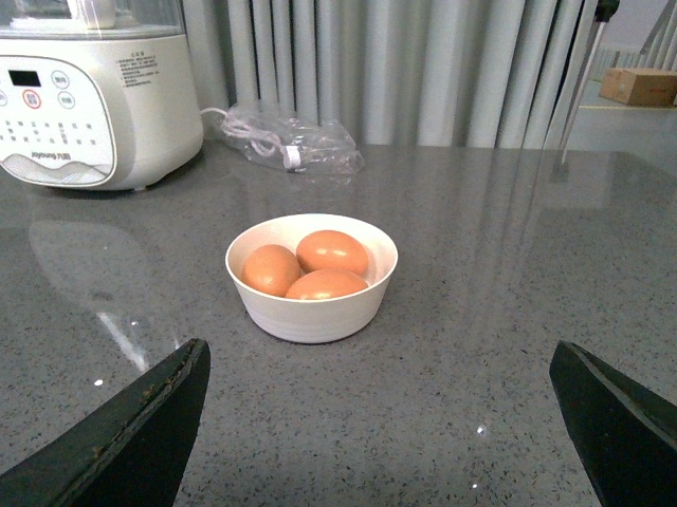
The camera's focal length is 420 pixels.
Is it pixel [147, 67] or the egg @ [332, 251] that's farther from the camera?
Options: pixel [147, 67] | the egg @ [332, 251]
pixel [147, 67]
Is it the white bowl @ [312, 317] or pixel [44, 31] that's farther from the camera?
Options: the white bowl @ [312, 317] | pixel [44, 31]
pixel [44, 31]
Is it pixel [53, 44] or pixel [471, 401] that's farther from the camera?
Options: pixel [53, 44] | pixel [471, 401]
pixel [53, 44]
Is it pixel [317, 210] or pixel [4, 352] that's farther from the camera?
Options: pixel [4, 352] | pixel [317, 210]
pixel [317, 210]
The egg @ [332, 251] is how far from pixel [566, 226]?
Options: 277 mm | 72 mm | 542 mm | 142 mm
277 mm
